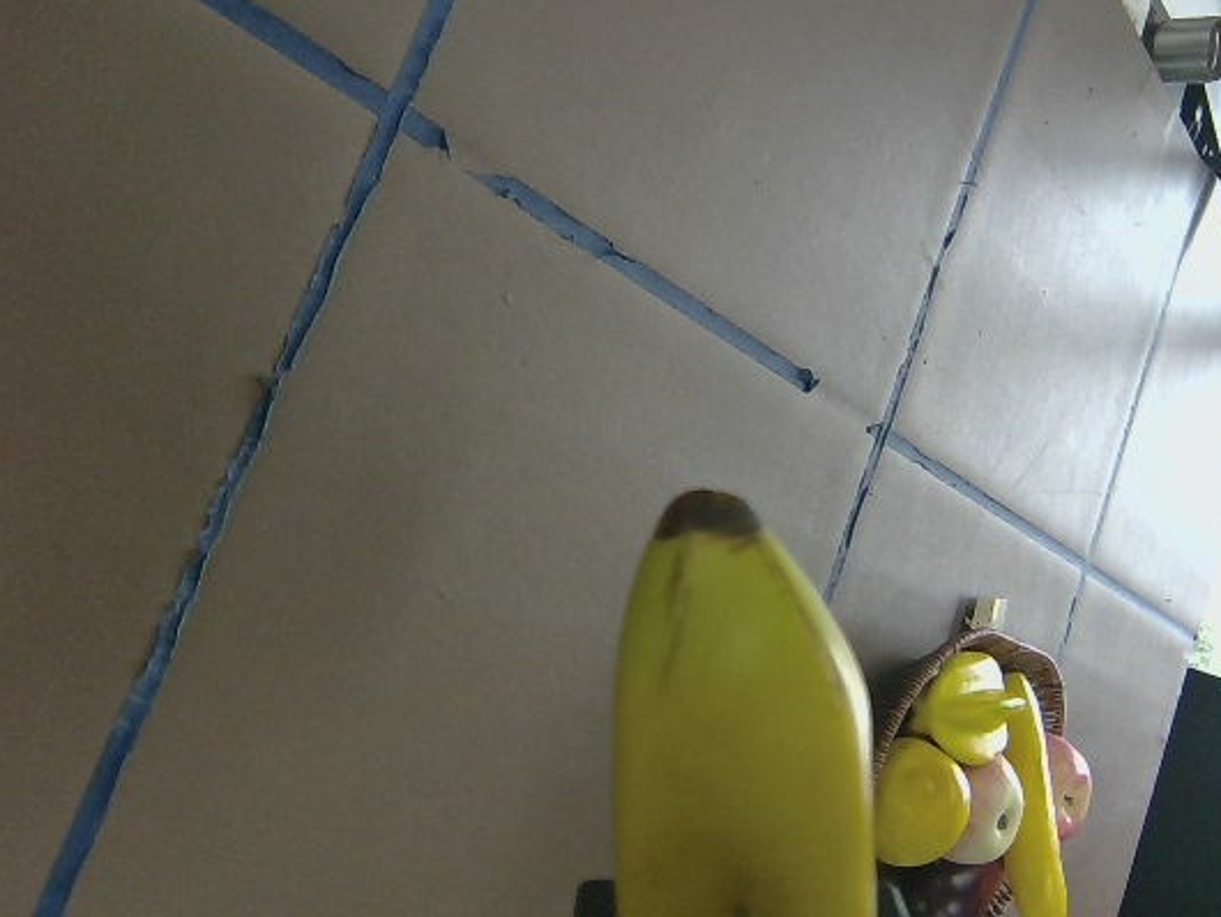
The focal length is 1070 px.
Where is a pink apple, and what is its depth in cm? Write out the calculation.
Position in the image: (996, 796)
Edges: (977, 862), (1002, 757)
Apparent size = sqrt((1002 - 977)^2 + (862 - 757)^2) = 108 px
Physical size: about 7.0 cm
Depth = focal length * physical size / apparent size = 1070 * 7.0 / 108 = 69.4 cm
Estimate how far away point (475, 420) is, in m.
0.446
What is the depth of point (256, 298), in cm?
36.9
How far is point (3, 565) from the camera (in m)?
0.324
